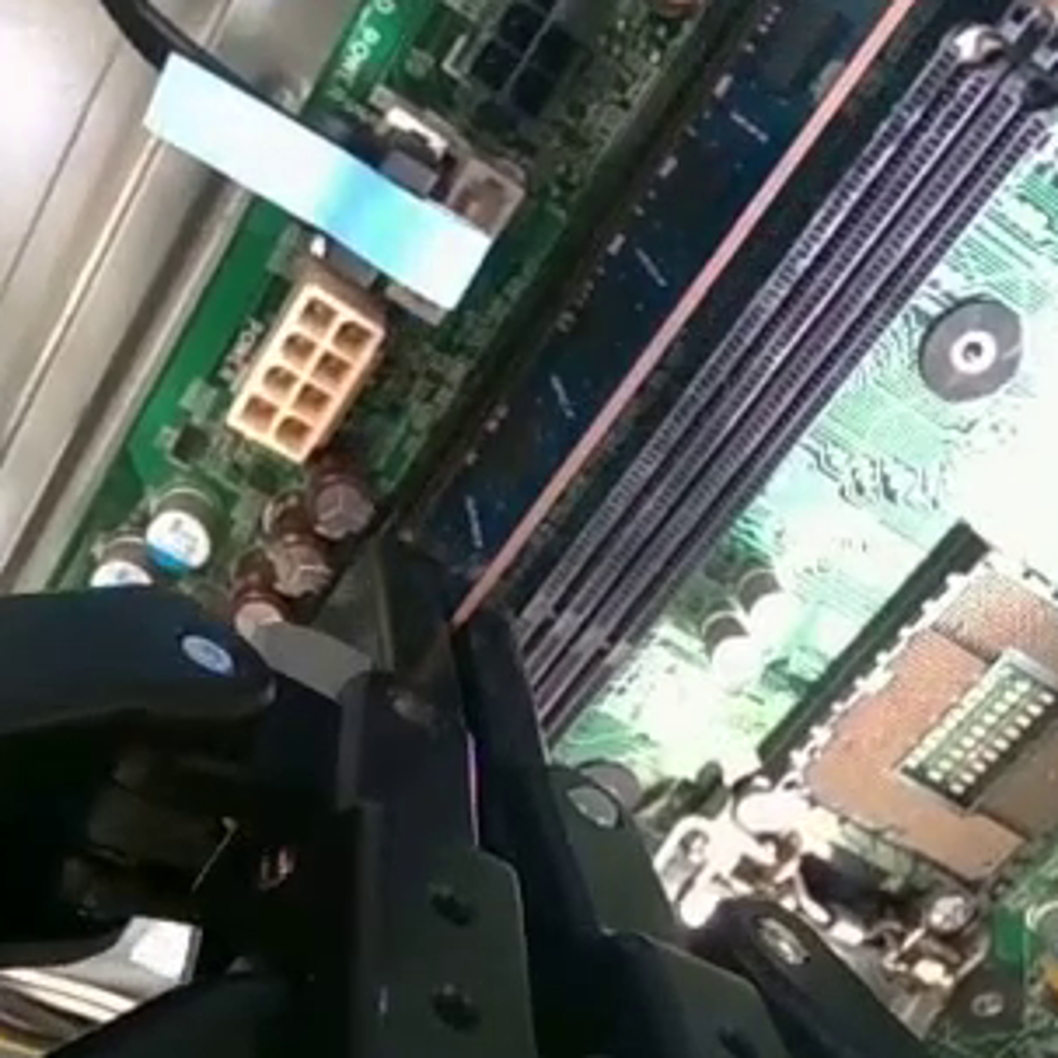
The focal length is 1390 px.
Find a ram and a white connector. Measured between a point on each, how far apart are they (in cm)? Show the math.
Ram: pixel (651, 329), depth: about 13.2 cm
White connector: pixel (305, 371), depth: about 14.9 cm
Gap in the image plane: about 3.4 cm
Depth gap = 14.9 - 13.2 = 1.7 cm
Total distance = sqrt(gap in the image plane^2 + depth gap^2) = sqrt(3.4^2 + 1.7^2) = 3.8 cm
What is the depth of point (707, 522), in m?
0.17
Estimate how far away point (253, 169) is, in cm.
13.4
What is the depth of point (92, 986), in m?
0.22
